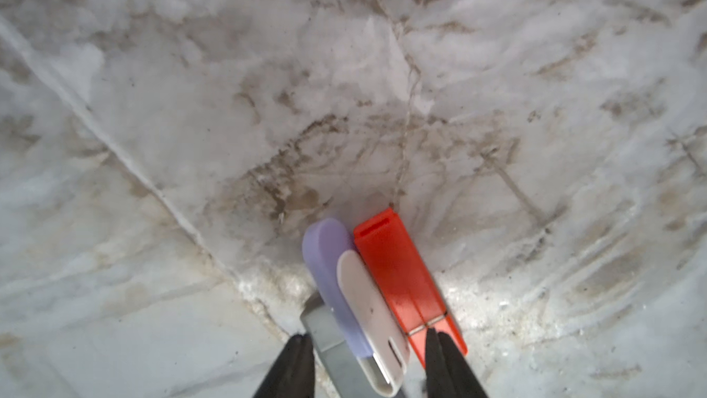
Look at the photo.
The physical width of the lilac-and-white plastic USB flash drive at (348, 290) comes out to 17 mm.
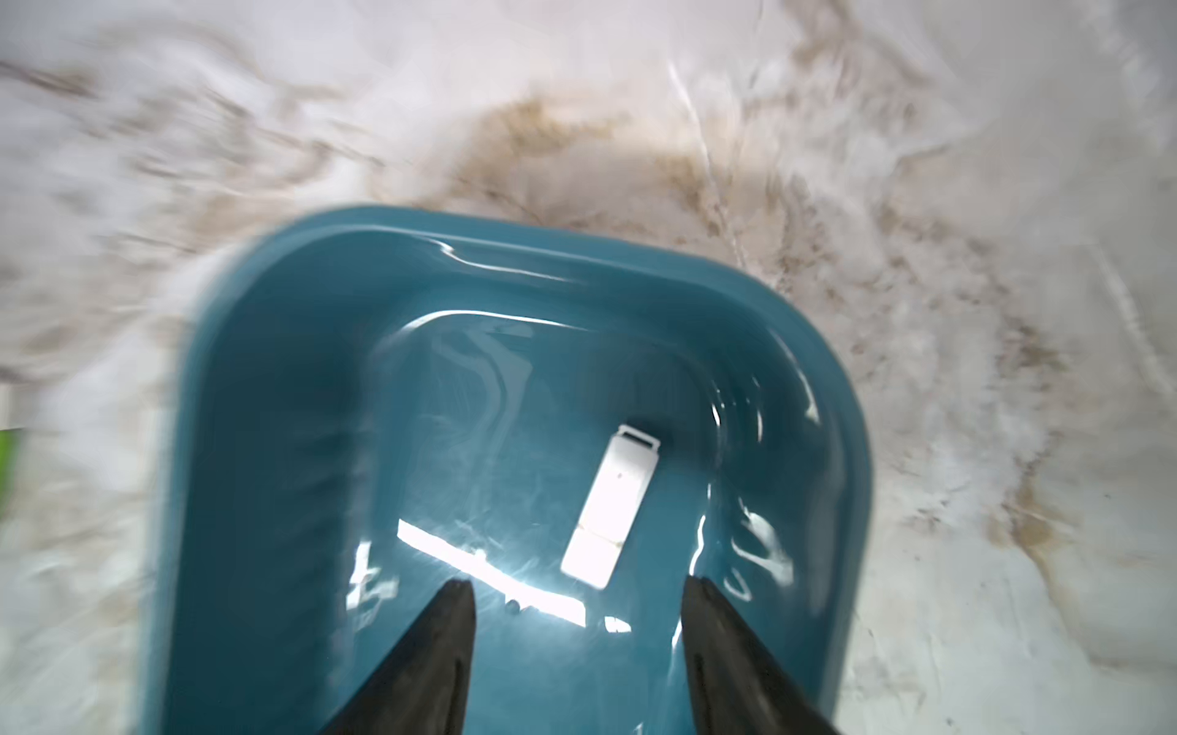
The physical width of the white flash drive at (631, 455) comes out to 18 mm.
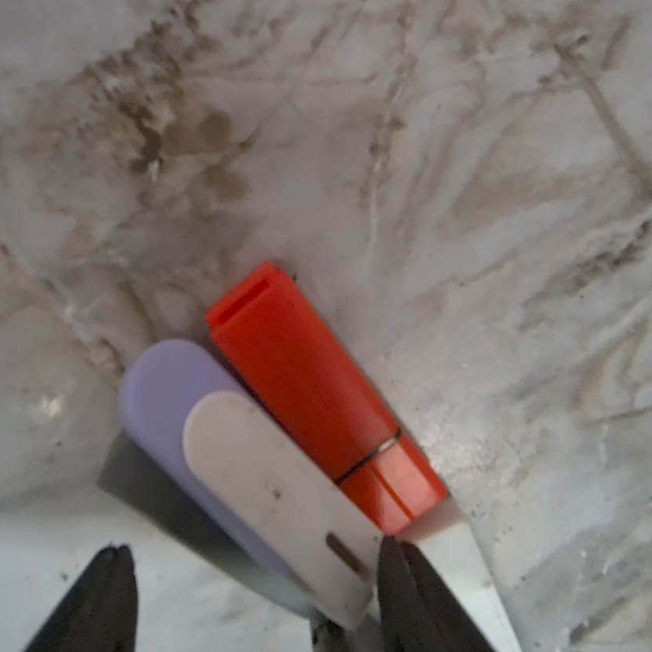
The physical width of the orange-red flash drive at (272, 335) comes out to 17 mm.
